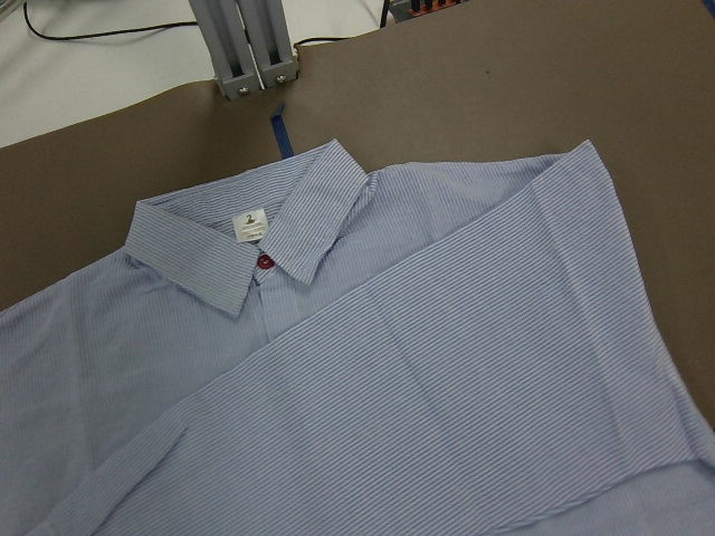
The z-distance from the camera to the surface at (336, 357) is 36.5 cm.
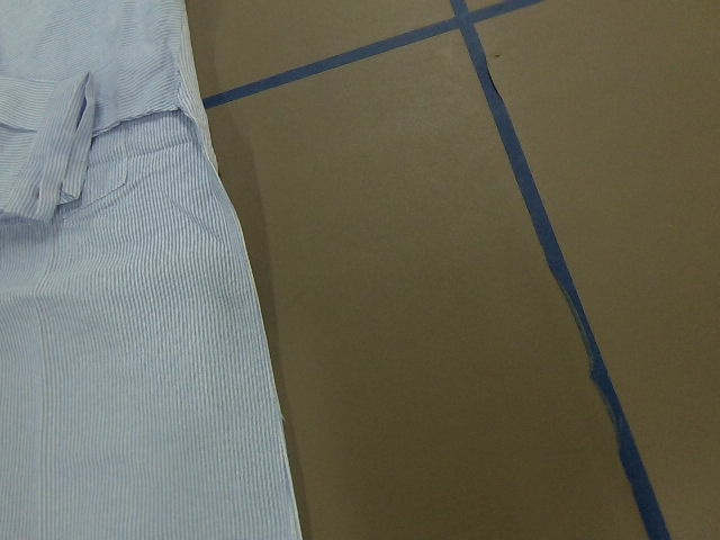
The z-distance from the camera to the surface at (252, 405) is 31.0 cm.
